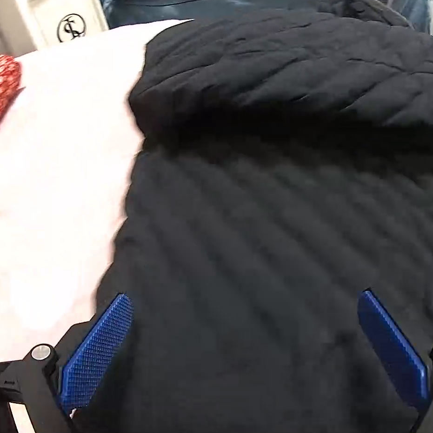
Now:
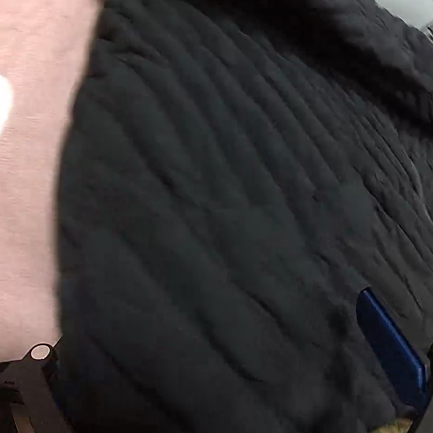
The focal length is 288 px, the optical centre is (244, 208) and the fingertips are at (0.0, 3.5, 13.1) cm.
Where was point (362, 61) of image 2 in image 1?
[422, 134]
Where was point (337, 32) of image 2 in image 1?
[369, 121]
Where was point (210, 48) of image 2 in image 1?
[212, 210]
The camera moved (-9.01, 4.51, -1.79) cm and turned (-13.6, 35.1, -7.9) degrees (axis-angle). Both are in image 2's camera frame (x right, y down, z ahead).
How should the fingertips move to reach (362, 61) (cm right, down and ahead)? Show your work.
Match in image 1: (422, 134)
Lens distortion: noticeable, but triangulation still works here
Corrected for the turn = (422, 134) rotated by (13.6, -35.1, 7.9) degrees = (244, 85)
Disparity in x = 244 - 362 = -118 px
Pixels from centre = 244 - 244 = 0 px
Depth = (focal length * move right - pixels from centre * move ahead) / disparity = (288 * (-9.01) - 0 * (-1.79)) / (-118) = (-2594.88 - 0) / (-118) = -2594.88 / (-118) = 22.0 cm
Right of the camera ~ 10.6 cm
Down from the camera ~ -13.4 cm
From the fingertips = (right, down, depth) - fingertips = (10.6, -13.4, 22.0) - (0.0, 3.5, 13.1) = (10.6, -16.9, 8.9) cm
If I closed now, would that point be between the fingertips? no
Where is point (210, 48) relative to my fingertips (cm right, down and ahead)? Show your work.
Match in image 1: (212, 210)
Lens distortion: noticeable, but triangulation still works here
Corrected for the turn = (212, 210) rotated by (13.6, -35.1, 7.9) degrees = (-10, 105)
Disparity in x = -10 - 210 = -220 px
Pixels from centre = -10 - 244 = -254 px
Depth = (focal length * move right - pixels from centre * move ahead) / disparity = (288 * (-9.01) - (-254) * (-1.79)) / (-220) = (-2594.88 - 454.66) / (-220) = -3049.54 / (-220) = 13.9 cm
Right of the camera ~ -1.9 cm
Down from the camera ~ -8.8 cm
From the fingertips = (right, down, depth) - fingertips = (-1.9, -8.8, 13.9) - (0.0, 3.5, 13.1) = (-1.9, -12.3, 0.8) cm
If I closed now, would that point be between the fingertips? no
